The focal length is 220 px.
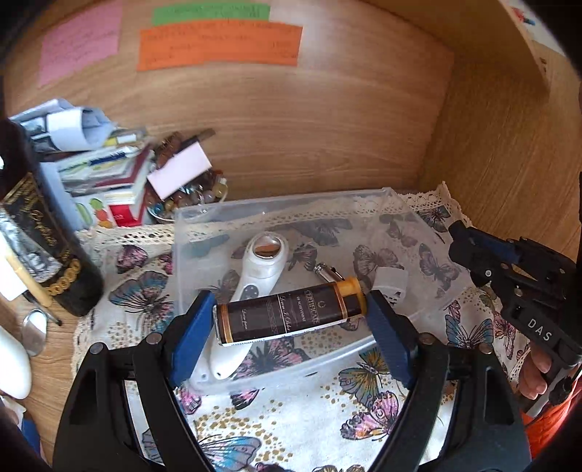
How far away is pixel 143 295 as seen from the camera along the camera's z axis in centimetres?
18.2

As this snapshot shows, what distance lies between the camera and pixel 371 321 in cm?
10.0

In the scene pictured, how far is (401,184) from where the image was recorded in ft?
1.472

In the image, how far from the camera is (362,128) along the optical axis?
33.0 centimetres

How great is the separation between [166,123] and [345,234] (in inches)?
11.23

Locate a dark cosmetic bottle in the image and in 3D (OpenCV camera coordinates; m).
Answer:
(287, 318), at (-0.002, 0.041, 0.104)

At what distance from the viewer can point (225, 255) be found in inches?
9.70

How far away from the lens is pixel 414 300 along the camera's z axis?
0.758ft

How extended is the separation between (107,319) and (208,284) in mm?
120

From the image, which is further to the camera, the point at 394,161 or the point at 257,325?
the point at 394,161

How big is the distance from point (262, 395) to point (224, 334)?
95mm

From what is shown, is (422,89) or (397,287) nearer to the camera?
(397,287)

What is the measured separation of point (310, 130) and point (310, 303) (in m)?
0.279

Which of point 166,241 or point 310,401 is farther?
point 166,241

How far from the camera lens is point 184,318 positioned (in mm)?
85

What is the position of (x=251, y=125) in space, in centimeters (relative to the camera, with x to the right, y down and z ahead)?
(-5.4, -15.1, 27.8)

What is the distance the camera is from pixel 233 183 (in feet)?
1.080

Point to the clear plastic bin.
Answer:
(291, 367)

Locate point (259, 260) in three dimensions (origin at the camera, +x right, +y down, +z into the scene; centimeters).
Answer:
(-2.9, 2.3, 20.2)
